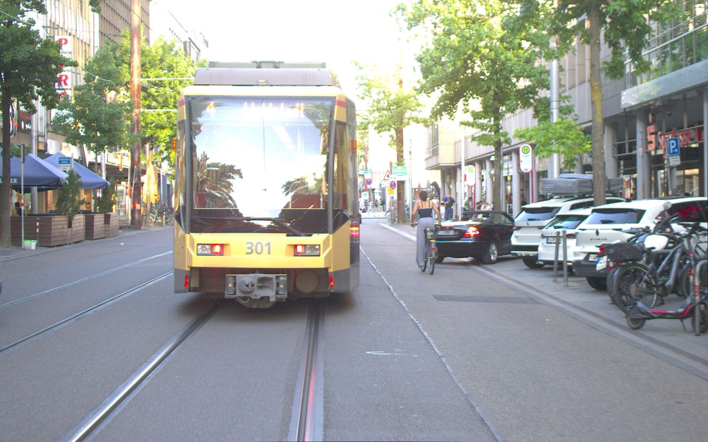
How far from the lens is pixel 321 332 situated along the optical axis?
1470cm

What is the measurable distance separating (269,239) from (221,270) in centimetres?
69

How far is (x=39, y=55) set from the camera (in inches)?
1477

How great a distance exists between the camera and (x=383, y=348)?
13.0 meters

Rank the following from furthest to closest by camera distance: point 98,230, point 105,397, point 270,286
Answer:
point 98,230
point 270,286
point 105,397

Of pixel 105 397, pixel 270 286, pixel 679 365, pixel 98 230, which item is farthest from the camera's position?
pixel 98 230

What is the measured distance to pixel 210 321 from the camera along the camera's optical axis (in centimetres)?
1602

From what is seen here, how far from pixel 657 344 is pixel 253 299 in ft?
15.6

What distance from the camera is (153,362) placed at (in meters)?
12.0

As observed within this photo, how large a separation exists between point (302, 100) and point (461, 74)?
21.8 metres

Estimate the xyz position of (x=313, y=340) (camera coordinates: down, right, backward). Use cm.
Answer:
(135, -42, -1383)

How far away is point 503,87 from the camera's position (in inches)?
1477

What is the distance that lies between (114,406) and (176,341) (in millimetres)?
4167

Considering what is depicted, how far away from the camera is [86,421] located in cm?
887

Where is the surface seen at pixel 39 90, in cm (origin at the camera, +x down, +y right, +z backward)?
(-415, -1037, -4193)

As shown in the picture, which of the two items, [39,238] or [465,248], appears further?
[39,238]

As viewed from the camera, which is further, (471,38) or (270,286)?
(471,38)

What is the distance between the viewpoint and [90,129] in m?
55.0

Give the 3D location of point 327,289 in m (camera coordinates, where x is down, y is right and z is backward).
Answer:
(0.94, -0.31, -16.32)

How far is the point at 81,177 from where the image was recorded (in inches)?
1706

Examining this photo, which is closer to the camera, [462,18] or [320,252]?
[320,252]

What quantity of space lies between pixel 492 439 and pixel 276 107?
27.8 ft

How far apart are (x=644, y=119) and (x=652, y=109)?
3353 mm
